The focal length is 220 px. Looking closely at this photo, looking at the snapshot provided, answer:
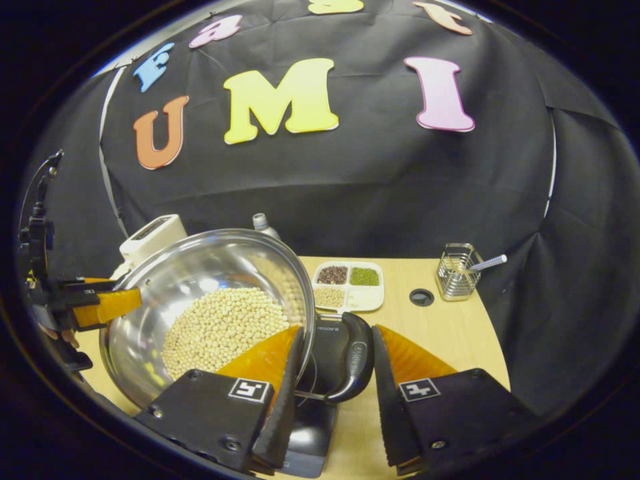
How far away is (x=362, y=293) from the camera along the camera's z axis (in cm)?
42.7

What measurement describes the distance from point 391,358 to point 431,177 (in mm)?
574

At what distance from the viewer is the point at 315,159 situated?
22.57 inches

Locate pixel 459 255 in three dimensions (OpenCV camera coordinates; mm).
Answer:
(296, 37, 388)

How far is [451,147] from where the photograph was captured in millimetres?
456

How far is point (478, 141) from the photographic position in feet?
1.37

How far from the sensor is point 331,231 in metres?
0.68

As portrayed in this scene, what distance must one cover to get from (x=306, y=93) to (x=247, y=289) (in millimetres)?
591

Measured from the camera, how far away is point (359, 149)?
0.53 metres

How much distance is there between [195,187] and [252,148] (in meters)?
0.27

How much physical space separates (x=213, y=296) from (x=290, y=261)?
136mm

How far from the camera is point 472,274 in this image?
12.79 inches

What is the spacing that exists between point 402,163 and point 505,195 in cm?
36.0

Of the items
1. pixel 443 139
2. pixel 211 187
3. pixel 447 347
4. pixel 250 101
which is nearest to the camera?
pixel 447 347

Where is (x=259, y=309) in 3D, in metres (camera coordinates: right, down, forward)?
(-0.070, 0.088, 0.226)

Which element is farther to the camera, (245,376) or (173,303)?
(173,303)

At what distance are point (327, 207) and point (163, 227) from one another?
0.51 m

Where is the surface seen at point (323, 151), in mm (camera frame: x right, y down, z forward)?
(5, -282, 558)

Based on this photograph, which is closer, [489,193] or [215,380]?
[215,380]

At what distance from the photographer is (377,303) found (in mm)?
395

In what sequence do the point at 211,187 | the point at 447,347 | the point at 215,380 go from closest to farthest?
the point at 215,380, the point at 447,347, the point at 211,187

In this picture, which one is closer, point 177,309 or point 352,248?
point 177,309

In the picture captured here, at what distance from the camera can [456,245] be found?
1.305 ft
